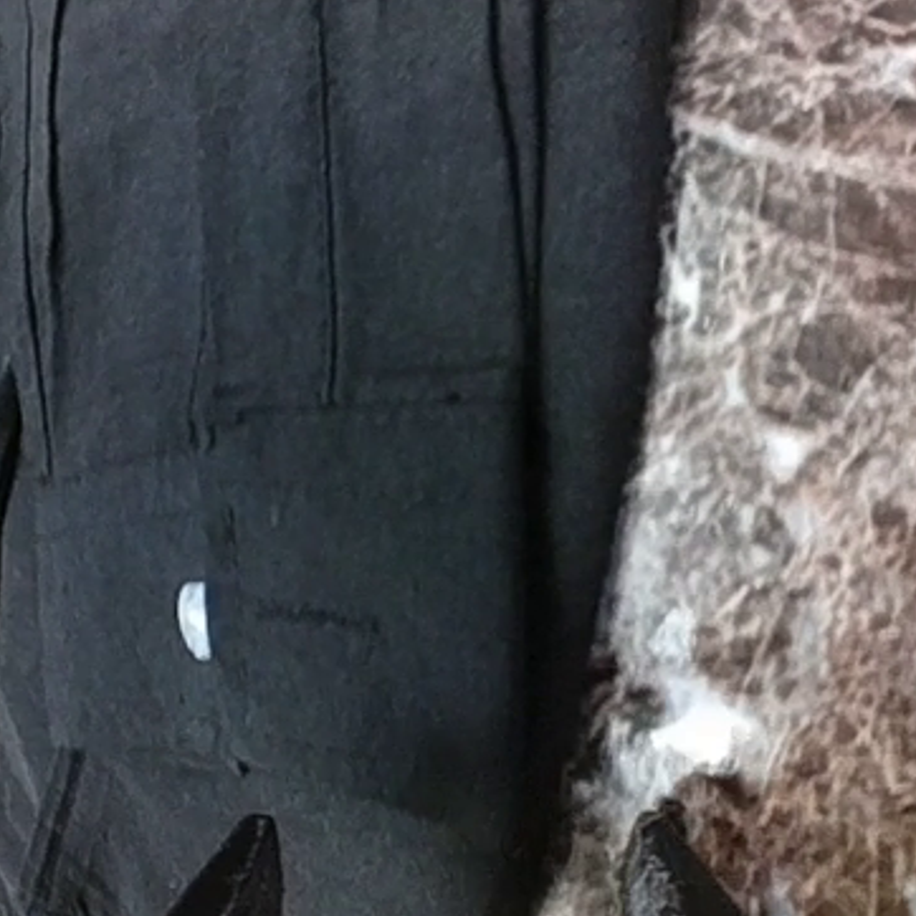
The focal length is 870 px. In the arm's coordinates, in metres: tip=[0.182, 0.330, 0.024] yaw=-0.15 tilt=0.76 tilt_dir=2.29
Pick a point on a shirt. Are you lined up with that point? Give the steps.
Shirt: at (294, 312)
Spot straight below the gripper: (491, 829)
Gap right in the picture ≈ -0.029 m
Gap up in the picture ≈ 0.066 m
Picture right, in the arm's axes = (cos(yaw), sin(yaw)) = (cos(-0.15), sin(-0.15)) = (0.989, -0.149)
Picture up, in the arm's axes = (-sin(yaw), cos(yaw)) = (0.149, 0.989)
Move = gap right × picture right + gap up × picture up = -0.029 × (0.989, -0.149) + 0.066 × (0.149, 0.989) = (-0.019, 0.070) m
Target = tip + move = (0.182, 0.330) + (-0.019, 0.070) = (0.163, 0.400) m
Distance to move = √((-0.019)² + 0.070²) = 0.073 m
Lined up (within 0.02 m)? 0.073 ≥ 0.02, so no
